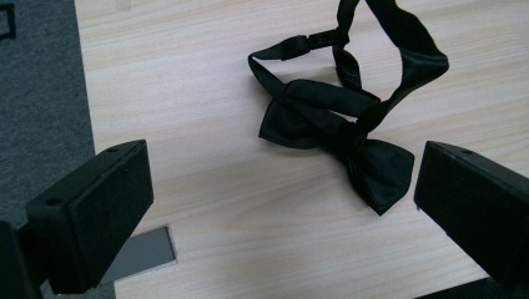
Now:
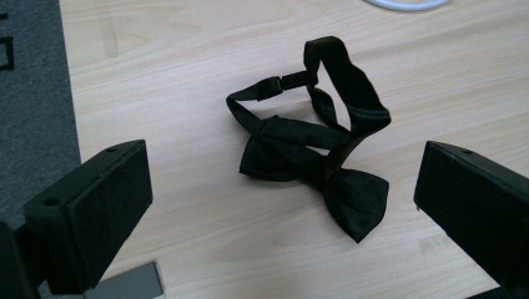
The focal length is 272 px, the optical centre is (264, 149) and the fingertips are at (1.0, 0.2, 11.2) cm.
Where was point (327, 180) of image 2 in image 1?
[354, 147]
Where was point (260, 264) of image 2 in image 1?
[276, 234]
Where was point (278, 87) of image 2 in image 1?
[305, 46]
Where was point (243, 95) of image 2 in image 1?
[267, 53]
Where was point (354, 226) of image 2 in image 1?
[378, 197]
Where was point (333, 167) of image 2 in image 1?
[362, 133]
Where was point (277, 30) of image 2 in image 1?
out of view
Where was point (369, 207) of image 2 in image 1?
[394, 179]
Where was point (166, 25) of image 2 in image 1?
out of view
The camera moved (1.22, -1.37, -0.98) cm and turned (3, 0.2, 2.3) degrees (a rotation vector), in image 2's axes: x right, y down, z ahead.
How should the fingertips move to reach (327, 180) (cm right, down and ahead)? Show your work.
Same point in image 1: (354, 147)
Lens distortion: small
Corrected for the turn = (354, 147) rotated by (-3, -0.2, -2.3) degrees = (353, 158)
Shift in x = 353 - 327 = 26 px
Pixels from centre = 353 - 264 = 89 px
Depth = (focal length * move right - pixels from centre * move ahead) / shift = (272 * 1.22 - 89 * (-0.98)) / 26 = (331.84 - (-87.22)) / 26 = 419.06 / 26 = 16.1 cm
Right of the camera = (x - centre x) * depth / focal length = (327 - 264) * 16.1 / 272 = 3.7 cm
Down from the camera = (y - centre y) * depth / focal length = (180 - 149) * 16.1 / 272 = 1.8 cm
From the fingertips = (right, down, depth) - fingertips = (3.7, 1.8, 16.1) - (1.0, 0.2, 11.2) = (2.7, 1.6, 4.9) cm
Between the fingers? no
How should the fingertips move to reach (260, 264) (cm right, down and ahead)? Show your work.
Same point in image 1: (276, 234)
Lens distortion: small
Corrected for the turn = (276, 234) rotated by (-3, -0.2, -2.3) degrees = (279, 249)
Shift in x = 279 - 260 = 19 px
Pixels from centre = 279 - 264 = 15 px
Depth = (focal length * move right - pixels from centre * move ahead) / shift = (272 * 1.22 - 15 * (-0.98)) / 19 = (331.84 - (-14.7)) / 19 = 346.54 / 19 = 18.2 cm
Right of the camera = (x - centre x) * depth / focal length = (260 - 264) * 18.2 / 272 = -0.3 cm
Down from the camera = (y - centre y) * depth / focal length = (264 - 149) * 18.2 / 272 = 7.7 cm
From the fingertips = (right, down, depth) - fingertips = (-0.3, 7.7, 18.2) - (1.0, 0.2, 11.2) = (-1.3, 7.5, 7.0) cm
Between the fingers? no
